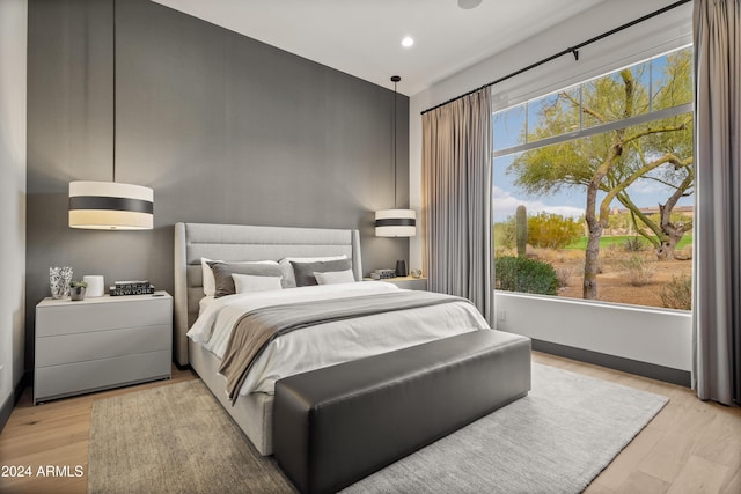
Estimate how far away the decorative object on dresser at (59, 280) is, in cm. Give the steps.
Opposite edges: (61, 266), (61, 298)
Physical size ≈ 23.4 cm
Apparent size = 298 - 266 = 32 px
Focal length ≈ 380 px
Distance = focal length · physical size / apparent size = 380 · 23.4 / 32 = 277.9 cm
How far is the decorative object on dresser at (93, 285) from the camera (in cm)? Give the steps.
Opposite edges: (93, 274), (93, 297)
Physical size ≈ 17.2 cm
Apparent size = 297 - 274 = 23 px
Distance = focal length · physical size / apparent size = 380 · 17.2 / 23 = 284.2 cm
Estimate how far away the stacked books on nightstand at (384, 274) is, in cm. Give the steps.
Opposite edges: (370, 275), (395, 273)
Physical size ≈ 30.4 cm
Apparent size = √((395 - 370)² + (275 - 273)²) = 25 px
Distance = focal length · physical size / apparent size = 380 · 30.4 / 25 = 462.1 cm
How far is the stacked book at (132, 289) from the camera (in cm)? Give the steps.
Opposite edges: (109, 289), (154, 287)
Physical size ≈ 35.3 cm
Apparent size = √((154 - 109)² + (289 - 287)²) = 45 px
Distance = focal length · physical size / apparent size = 380 · 35.3 / 45 = 298.1 cm
